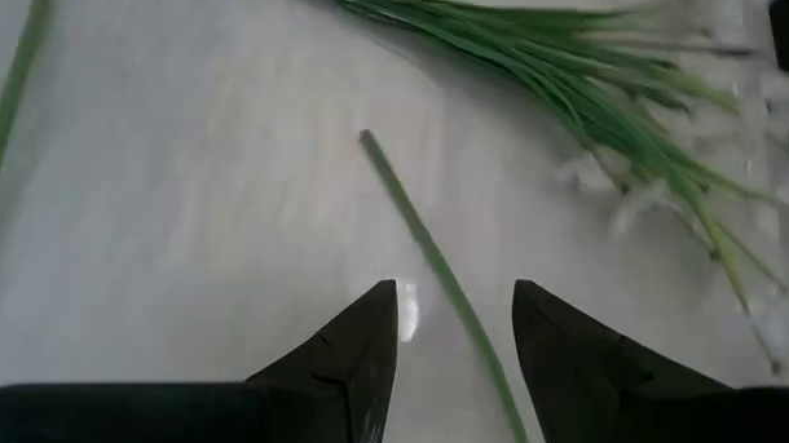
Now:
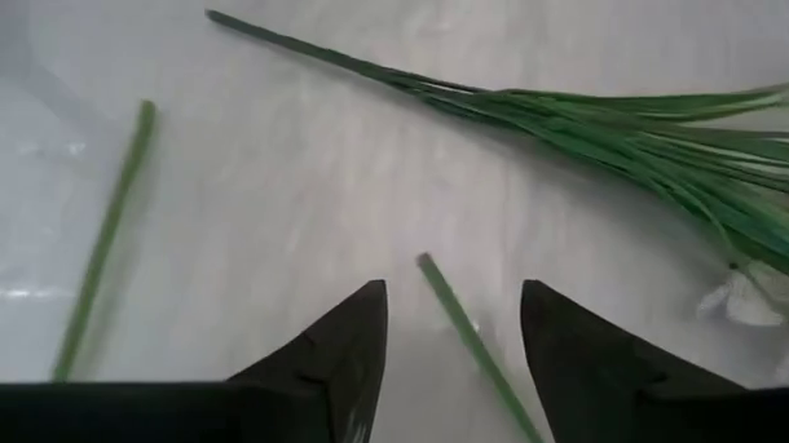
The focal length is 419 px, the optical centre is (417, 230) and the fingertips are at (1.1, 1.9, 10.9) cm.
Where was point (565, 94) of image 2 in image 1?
[459, 3]
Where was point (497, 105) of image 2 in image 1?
[401, 7]
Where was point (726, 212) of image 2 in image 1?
[583, 104]
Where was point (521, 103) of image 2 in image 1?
[423, 7]
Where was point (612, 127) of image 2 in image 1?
[498, 31]
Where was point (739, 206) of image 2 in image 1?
[593, 99]
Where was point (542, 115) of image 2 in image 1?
[441, 17]
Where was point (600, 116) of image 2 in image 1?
[488, 22]
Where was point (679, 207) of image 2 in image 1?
[549, 101]
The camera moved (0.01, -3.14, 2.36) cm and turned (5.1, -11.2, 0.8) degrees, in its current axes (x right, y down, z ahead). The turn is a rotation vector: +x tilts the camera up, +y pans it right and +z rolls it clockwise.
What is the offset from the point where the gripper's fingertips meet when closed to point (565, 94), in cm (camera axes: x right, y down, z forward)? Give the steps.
Match in image 1: (459, 3)
Lens distortion: small
With the camera's turn undone = (459, 3) rotated by (-5.1, 11.2, -0.8) degrees = (538, 41)
Shift in y = 41 - 94 = -53 px
Pixels from centre = 41 - 230 = -189 px
Depth = (focal length * move down - pixels from centre * move ahead) / shift = (419 * (-3.14) - (-189) * 2.36) / (-53) = (-1315.66 - (-446.04)) / (-53) = -869.62 / (-53) = 16.4 cm
Right of the camera = (x - centre x) * depth / focal length = (565 - 417) * 16.4 / 419 = 5.8 cm
Down from the camera = (y - centre y) * depth / focal length = (94 - 230) * 16.4 / 419 = -5.3 cm
Offset = (right, down, depth) - fingertips = (5.8, -5.3, 16.4) - (1.1, 1.9, 10.9) = (4.7, -7.2, 5.5) cm
Between the fingers? no
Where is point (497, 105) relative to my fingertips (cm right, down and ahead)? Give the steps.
Match in image 1: (401, 7)
Lens distortion: small
With the camera's turn undone = (401, 7) rotated by (-5.1, 11.2, -0.8) degrees = (480, 50)
Shift in y = 50 - 105 = -55 px
Pixels from centre = 50 - 230 = -180 px
Depth = (focal length * move down - pixels from centre * move ahead) / shift = (419 * (-3.14) - (-180) * 2.36) / (-55) = (-1315.66 - (-424.8)) / (-55) = -890.86 / (-55) = 16.2 cm
Right of the camera = (x - centre x) * depth / focal length = (497 - 417) * 16.2 / 419 = 3.1 cm
Down from the camera = (y - centre y) * depth / focal length = (105 - 230) * 16.2 / 419 = -4.8 cm
Offset = (right, down, depth) - fingertips = (3.1, -4.8, 16.2) - (1.1, 1.9, 10.9) = (2.0, -6.7, 5.3) cm
Between the fingers? no
